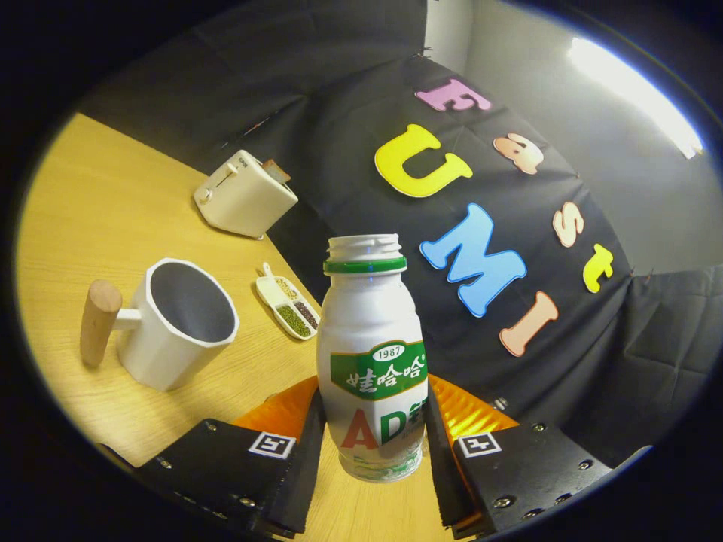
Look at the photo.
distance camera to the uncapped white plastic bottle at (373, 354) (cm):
9.3
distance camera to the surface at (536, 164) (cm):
85.1
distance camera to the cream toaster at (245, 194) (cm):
49.5
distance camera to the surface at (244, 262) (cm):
54.7
